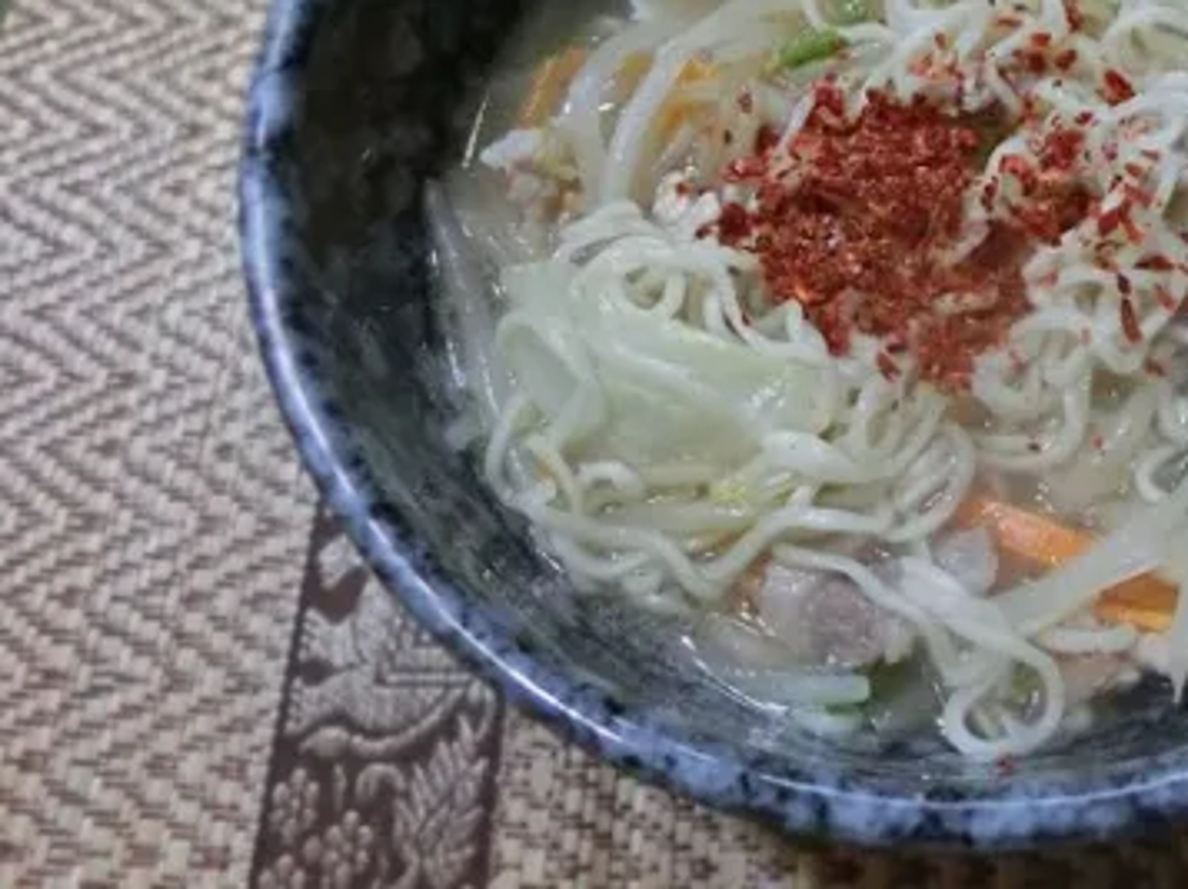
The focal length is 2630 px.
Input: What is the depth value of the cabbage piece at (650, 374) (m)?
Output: 0.372 m
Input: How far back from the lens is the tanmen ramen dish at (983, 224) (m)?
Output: 0.378 m
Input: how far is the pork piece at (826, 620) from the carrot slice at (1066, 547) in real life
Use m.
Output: 0.035 m
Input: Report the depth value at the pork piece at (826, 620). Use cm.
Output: 35.8 cm
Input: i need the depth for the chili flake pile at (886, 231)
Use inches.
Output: 14.8 in
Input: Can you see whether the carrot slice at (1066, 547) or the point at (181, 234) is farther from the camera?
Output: the point at (181, 234)
